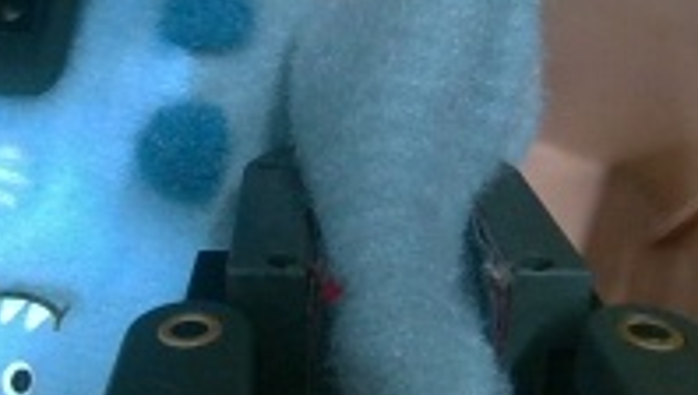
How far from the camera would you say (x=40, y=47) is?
0.102 meters

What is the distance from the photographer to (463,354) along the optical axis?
7.9 centimetres

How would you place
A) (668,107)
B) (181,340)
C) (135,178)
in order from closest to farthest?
(181,340) → (135,178) → (668,107)

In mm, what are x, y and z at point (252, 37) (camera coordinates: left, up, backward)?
(13, 22, -102)

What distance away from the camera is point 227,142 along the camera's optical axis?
0.331 feet

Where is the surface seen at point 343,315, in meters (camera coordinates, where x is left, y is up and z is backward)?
(0.001, -0.012, -0.081)

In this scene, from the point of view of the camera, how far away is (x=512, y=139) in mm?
95

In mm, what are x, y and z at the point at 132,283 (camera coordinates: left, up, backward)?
(32, -13, -111)

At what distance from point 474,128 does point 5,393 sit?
0.078m

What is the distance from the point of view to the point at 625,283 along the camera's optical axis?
17.0 centimetres

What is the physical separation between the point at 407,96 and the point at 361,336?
0.027 metres

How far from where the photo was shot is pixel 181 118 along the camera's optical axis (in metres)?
0.112

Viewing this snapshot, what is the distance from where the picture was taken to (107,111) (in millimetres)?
111

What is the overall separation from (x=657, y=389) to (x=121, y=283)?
0.245 feet

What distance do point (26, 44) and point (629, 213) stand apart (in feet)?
0.428

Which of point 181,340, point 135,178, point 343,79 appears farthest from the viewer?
point 135,178

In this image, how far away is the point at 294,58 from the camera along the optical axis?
0.100 m

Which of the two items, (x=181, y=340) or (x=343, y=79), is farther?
(x=343, y=79)

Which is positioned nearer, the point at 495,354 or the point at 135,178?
the point at 495,354

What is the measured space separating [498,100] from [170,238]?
0.051 m

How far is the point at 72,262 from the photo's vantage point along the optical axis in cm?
10.9

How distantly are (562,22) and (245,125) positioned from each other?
62mm

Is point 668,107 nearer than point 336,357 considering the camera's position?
No
